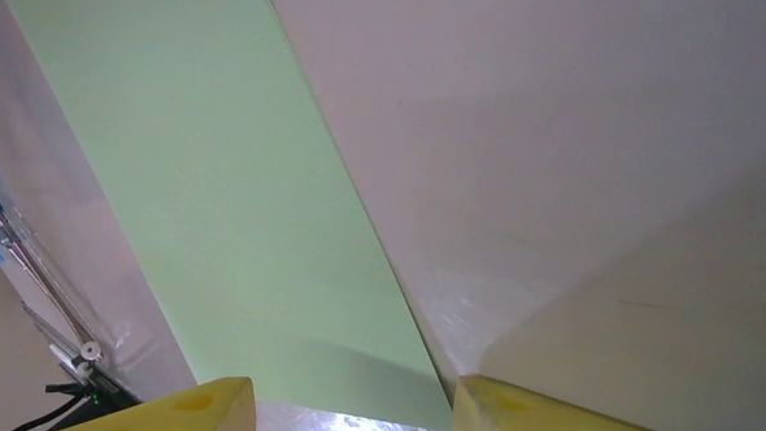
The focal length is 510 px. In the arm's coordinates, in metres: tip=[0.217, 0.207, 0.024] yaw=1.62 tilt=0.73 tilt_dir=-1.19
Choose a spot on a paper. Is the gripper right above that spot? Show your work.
Paper: pixel (144, 12)
Where the gripper would land: (399, 354)
Gap right in the image ≈ -0.066 m
Gap up in the image ≈ 0.053 m
Image right, in the arm's axes = (cos(yaw), sin(yaw)) = (cos(1.62), sin(1.62)) = (-0.049, 0.999)
Image up, in the arm's axes = (-sin(yaw), cos(yaw)) = (-0.999, -0.049)
Move = gap right × image right + gap up × image up = -0.066 × (-0.049, 0.999) + 0.053 × (-0.999, -0.049) = (-0.050, -0.069) m
New position = tip + move = (0.217, 0.207) + (-0.050, -0.069) = (0.167, 0.138) m
Distance to move = √((-0.050)² + (-0.069)²) = 0.085 m
Lined up (within 0.02 m)? 0.085 ≥ 0.02, so no
